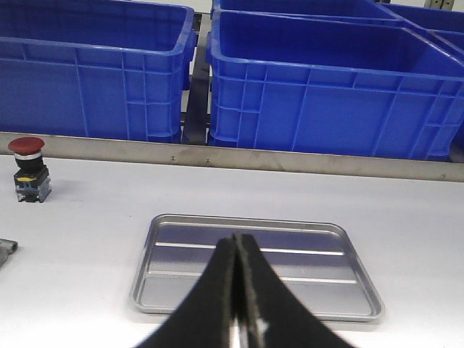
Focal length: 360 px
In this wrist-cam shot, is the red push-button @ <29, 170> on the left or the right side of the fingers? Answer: Left.
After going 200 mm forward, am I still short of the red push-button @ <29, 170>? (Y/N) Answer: Y.
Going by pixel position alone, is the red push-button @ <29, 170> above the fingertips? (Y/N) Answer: Y.
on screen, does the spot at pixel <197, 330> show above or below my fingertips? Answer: Below.
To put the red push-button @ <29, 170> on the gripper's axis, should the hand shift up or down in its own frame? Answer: Down.
